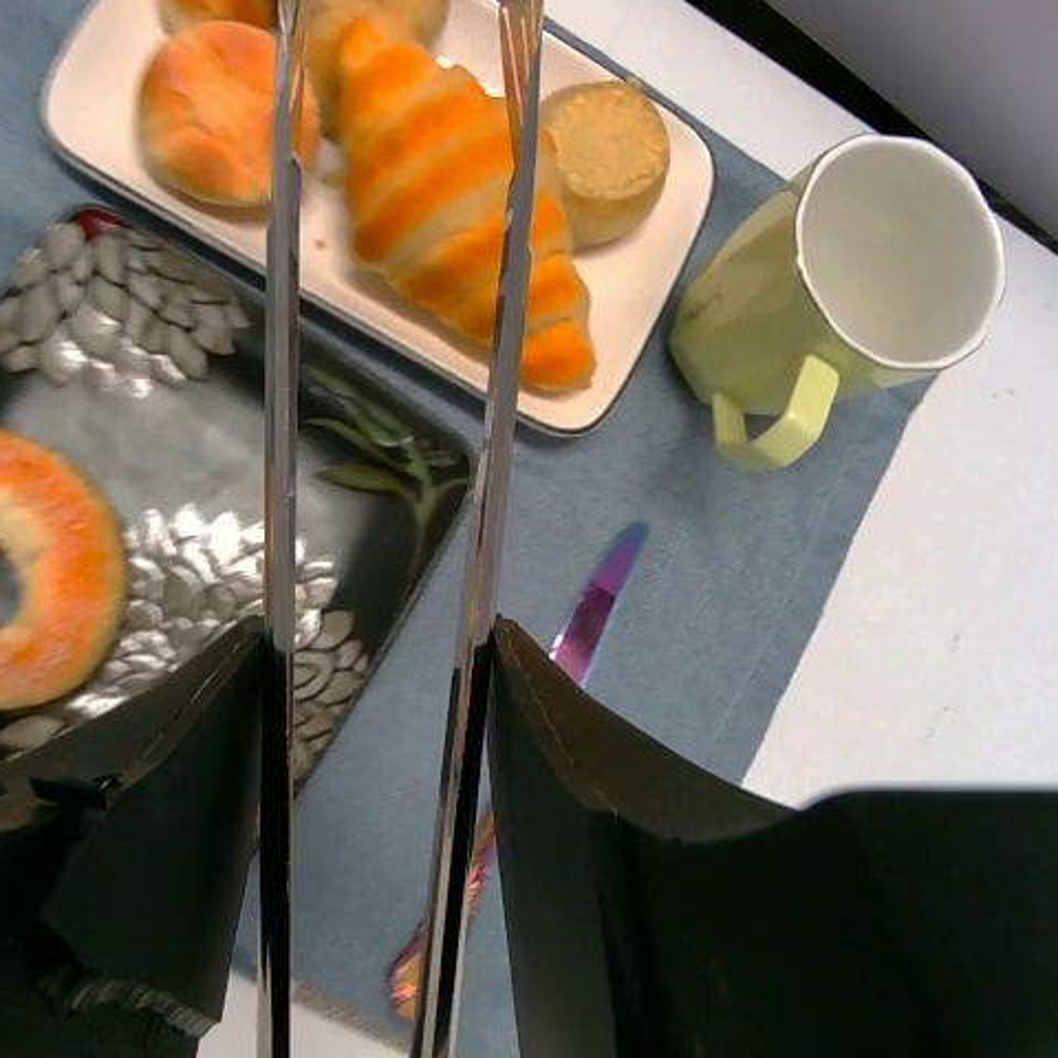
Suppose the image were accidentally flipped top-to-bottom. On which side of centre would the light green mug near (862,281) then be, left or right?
Right.

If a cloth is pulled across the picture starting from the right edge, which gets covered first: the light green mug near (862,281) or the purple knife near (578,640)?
The light green mug.

